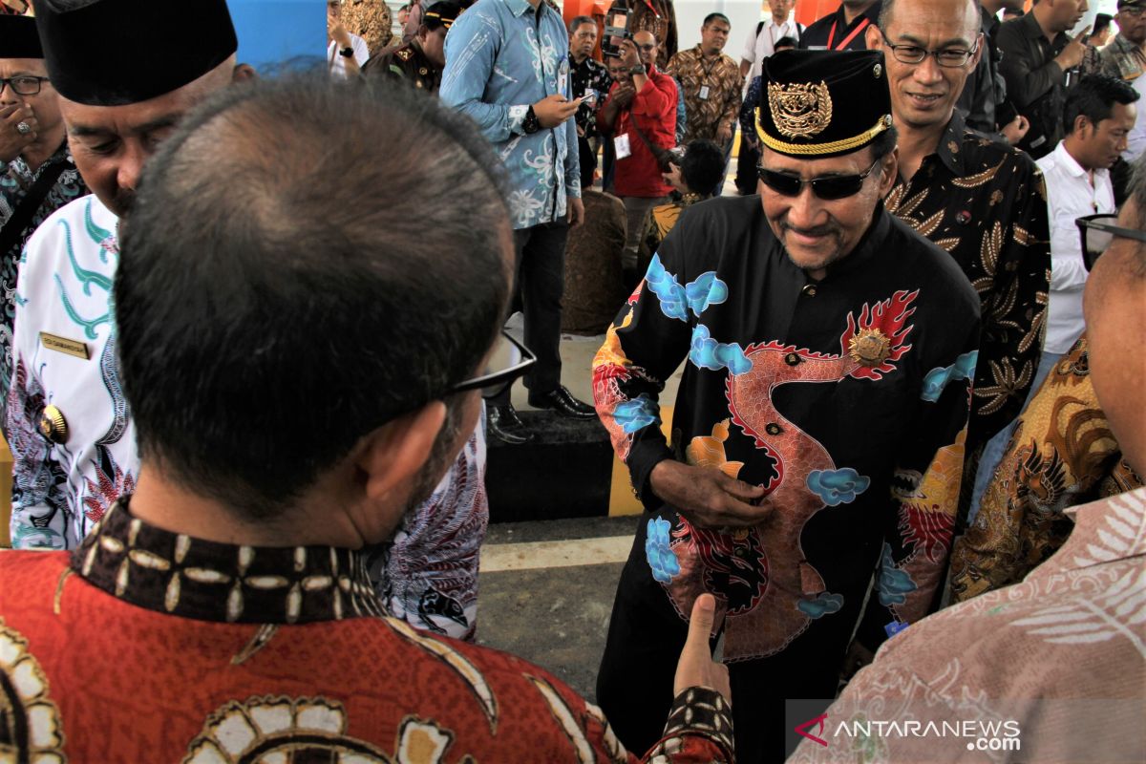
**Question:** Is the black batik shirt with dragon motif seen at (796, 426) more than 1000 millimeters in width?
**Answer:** no

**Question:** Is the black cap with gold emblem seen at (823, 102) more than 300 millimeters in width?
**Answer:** no

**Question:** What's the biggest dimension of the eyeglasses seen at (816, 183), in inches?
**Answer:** 6.4 inches

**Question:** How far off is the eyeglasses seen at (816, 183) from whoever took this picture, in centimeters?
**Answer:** 201.7 centimeters

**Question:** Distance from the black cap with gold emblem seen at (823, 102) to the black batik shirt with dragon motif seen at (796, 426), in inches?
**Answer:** 20.4 inches

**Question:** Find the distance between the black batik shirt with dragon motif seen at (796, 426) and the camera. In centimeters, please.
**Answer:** 205.8 centimeters

